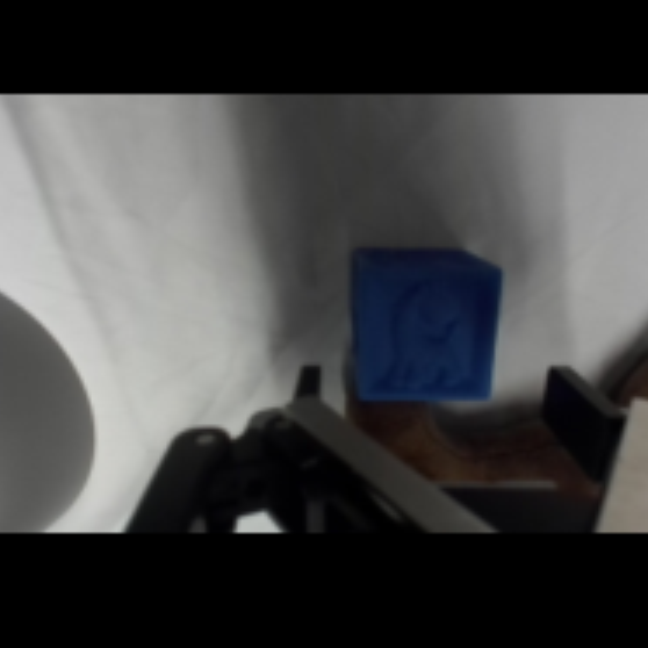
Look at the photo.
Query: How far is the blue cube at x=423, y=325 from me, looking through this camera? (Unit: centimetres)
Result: about 16.7 centimetres
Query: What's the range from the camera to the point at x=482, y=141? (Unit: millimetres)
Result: about 190 millimetres
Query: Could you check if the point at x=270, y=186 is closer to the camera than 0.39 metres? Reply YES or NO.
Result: YES
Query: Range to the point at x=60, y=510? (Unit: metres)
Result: about 0.247 metres
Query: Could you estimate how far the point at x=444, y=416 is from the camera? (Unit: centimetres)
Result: about 22.9 centimetres
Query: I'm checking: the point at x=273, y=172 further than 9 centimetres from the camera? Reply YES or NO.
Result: YES
